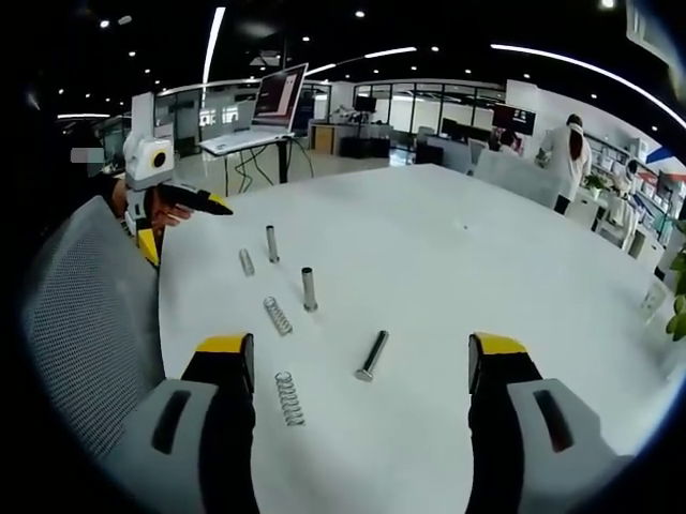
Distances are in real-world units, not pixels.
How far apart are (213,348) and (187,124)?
6521 mm

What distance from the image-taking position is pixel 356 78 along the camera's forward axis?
16.046 ft

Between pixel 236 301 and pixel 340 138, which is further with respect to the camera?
pixel 340 138

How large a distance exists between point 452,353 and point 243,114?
6219 mm

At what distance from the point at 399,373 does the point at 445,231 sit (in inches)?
15.77

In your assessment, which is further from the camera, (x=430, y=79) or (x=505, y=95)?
(x=430, y=79)

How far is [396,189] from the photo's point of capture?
74.0 cm

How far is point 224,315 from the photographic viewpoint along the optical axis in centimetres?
24.8

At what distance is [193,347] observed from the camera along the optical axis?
0.20 m

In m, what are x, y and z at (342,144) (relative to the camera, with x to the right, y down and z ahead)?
(-0.194, -2.114, 4.304)

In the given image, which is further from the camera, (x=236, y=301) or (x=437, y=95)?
(x=437, y=95)

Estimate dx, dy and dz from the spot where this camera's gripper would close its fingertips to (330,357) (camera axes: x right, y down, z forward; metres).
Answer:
(-0.026, 0.052, 0.090)

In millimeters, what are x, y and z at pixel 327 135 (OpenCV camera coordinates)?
(-517, -2367, 4372)

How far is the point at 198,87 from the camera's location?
3740 mm

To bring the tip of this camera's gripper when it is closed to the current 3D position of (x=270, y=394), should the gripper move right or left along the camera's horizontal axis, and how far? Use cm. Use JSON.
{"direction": "left", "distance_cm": 8.0}

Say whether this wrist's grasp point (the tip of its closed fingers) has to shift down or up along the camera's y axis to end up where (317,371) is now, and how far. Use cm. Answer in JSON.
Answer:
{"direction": "down", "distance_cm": 6.1}

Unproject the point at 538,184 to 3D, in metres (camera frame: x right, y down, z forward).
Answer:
(0.933, -0.314, 0.818)

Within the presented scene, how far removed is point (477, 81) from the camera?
344.8 cm

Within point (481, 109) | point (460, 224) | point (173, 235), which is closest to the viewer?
point (173, 235)

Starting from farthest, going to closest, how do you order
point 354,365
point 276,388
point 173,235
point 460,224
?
point 460,224 → point 173,235 → point 354,365 → point 276,388

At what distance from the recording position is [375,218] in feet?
1.79

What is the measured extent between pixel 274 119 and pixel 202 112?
5.71 metres

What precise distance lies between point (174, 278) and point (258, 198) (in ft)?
1.29

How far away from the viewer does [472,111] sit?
12.690 feet

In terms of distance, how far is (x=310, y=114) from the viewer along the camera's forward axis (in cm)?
489.4

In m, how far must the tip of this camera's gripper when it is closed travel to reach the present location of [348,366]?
0.10

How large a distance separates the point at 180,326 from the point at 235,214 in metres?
0.37
